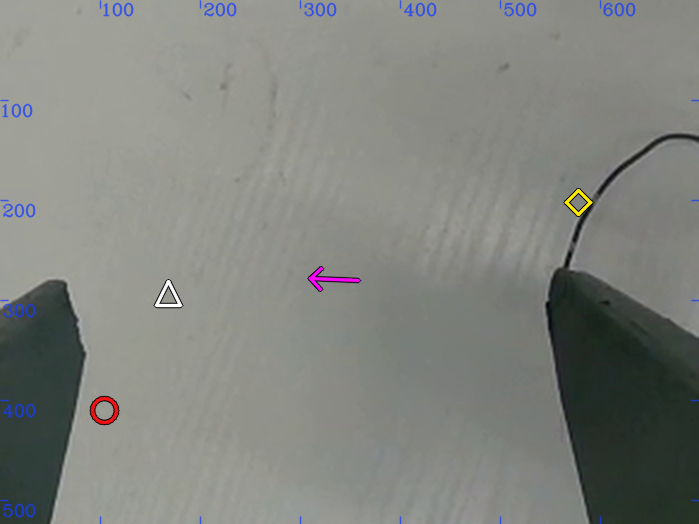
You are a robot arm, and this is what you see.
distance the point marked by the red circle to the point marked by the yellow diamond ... 159mm.
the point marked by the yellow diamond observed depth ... 259mm.
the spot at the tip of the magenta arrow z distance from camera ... 280mm.
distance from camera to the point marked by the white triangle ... 292mm.
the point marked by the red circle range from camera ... 298mm.
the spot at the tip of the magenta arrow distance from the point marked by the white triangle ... 46mm.
